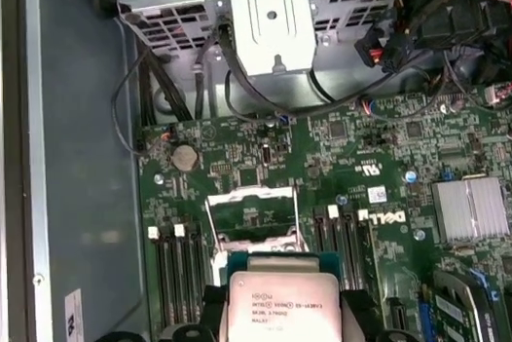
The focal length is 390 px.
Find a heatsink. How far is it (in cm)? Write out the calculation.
Pixel: (471, 212)
Edges: (437, 214), (503, 205)
Span in the image = sqrt((503 - 437)^2 + (214 - 205)^2) = 67 px
Real span: about 5.1 cm
Distance from the camera = focal length * real span / span in the image = 390 * 5.1 / 67 = 29.7 cm
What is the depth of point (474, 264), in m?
0.29
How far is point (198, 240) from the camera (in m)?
0.30
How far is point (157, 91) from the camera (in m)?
0.31
